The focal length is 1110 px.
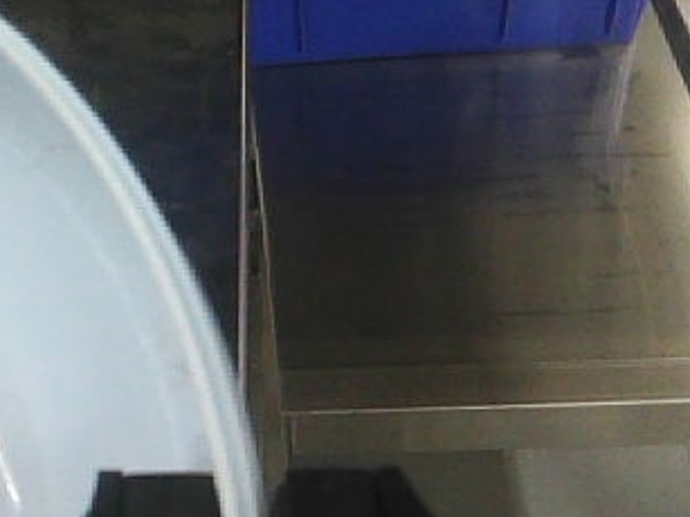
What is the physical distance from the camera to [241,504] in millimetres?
108

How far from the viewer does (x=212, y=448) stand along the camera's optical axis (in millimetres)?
112

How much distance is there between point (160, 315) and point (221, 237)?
23.2 cm

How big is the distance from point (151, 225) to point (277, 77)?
3.297ft

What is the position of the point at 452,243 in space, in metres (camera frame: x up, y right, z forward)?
(0.013, 0.090, 0.945)

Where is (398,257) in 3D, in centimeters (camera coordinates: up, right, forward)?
(0.1, 4.5, 93.6)

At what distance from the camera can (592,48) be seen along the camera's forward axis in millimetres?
1119

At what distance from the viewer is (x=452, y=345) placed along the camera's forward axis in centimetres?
86.8

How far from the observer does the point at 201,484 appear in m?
0.111

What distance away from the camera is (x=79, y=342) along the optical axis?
0.548ft

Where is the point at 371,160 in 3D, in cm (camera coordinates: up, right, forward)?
(8.9, 2.6, 102.4)

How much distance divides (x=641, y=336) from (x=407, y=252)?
193mm

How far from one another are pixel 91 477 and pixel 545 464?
1134mm

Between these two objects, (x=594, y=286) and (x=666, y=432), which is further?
(x=594, y=286)

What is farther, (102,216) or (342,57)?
(342,57)

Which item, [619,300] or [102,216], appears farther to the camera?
[619,300]

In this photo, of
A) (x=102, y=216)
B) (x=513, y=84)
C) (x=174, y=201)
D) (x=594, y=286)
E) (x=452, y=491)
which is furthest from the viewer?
(x=452, y=491)

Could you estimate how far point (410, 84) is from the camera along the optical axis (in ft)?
3.599

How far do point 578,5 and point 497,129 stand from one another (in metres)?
0.145

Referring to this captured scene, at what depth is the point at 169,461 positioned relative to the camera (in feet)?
0.464

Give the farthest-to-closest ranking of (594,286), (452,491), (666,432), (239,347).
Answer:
1. (452,491)
2. (594,286)
3. (666,432)
4. (239,347)

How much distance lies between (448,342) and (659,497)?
0.470 meters

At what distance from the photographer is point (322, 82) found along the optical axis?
1106 millimetres
